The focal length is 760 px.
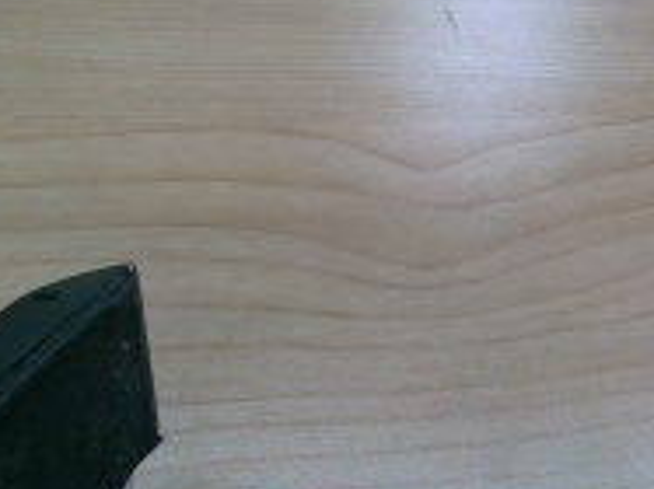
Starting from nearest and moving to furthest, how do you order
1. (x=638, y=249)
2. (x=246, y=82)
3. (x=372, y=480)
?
(x=372, y=480) < (x=638, y=249) < (x=246, y=82)

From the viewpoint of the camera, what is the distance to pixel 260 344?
176mm

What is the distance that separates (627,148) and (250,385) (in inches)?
5.10

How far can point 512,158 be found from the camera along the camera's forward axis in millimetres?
213

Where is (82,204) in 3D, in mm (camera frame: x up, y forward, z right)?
(10, 201, -59)

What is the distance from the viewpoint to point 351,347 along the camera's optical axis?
0.576 ft

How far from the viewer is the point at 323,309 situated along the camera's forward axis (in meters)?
0.182

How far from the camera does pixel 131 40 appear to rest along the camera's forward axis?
24.0cm

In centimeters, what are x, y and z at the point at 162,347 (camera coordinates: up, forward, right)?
(-2.3, 17.6, -3.6)

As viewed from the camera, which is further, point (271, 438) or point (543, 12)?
point (543, 12)

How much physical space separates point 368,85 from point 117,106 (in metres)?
0.071

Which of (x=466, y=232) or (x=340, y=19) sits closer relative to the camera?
(x=466, y=232)

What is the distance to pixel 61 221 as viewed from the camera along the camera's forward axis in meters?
0.198

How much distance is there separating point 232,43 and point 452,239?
0.314ft

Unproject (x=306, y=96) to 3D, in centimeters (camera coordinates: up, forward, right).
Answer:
(4.3, 22.7, -0.5)

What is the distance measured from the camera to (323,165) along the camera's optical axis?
21.0 cm

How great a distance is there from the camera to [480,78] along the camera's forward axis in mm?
233

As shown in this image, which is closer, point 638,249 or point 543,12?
point 638,249

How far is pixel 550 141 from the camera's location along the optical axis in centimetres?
21.7

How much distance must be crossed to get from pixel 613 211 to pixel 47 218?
146mm

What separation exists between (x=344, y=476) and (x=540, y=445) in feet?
0.142

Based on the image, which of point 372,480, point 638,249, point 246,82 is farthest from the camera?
point 246,82

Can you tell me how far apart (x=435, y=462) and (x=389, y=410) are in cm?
1.5
